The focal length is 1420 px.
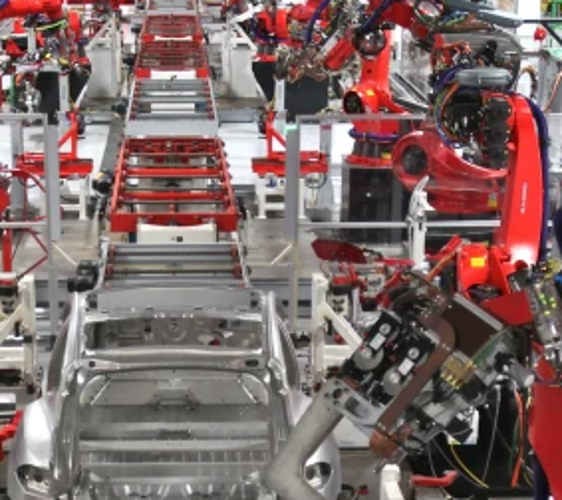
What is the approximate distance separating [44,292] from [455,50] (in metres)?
3.70

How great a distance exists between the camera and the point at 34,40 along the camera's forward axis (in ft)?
51.6

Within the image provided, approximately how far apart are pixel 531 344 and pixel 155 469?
192 centimetres

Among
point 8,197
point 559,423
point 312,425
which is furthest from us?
point 8,197

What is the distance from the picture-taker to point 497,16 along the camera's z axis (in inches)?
421

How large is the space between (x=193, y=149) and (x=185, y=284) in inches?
204

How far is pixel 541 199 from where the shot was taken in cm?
601

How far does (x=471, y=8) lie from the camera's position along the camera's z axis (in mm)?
10974

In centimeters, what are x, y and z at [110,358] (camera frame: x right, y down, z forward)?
(-72, 46, 598)

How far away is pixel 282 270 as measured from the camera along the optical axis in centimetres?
1211

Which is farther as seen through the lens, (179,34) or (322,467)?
(179,34)

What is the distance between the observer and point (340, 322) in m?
8.38

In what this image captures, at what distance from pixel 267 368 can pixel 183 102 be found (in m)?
9.79

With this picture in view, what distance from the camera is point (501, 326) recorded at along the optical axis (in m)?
4.71

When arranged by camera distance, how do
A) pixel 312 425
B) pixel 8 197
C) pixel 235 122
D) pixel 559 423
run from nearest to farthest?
pixel 312 425, pixel 559 423, pixel 8 197, pixel 235 122

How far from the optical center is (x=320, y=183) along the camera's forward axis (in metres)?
15.2

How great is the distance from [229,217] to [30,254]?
2806 millimetres

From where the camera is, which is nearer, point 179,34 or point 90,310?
point 90,310

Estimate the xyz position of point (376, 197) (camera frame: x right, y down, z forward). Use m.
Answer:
(0.87, -0.48, 13.38)

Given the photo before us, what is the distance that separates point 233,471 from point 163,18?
697 inches

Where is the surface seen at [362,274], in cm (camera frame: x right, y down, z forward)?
(58, 18, 1026)

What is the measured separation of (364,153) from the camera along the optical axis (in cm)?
1355
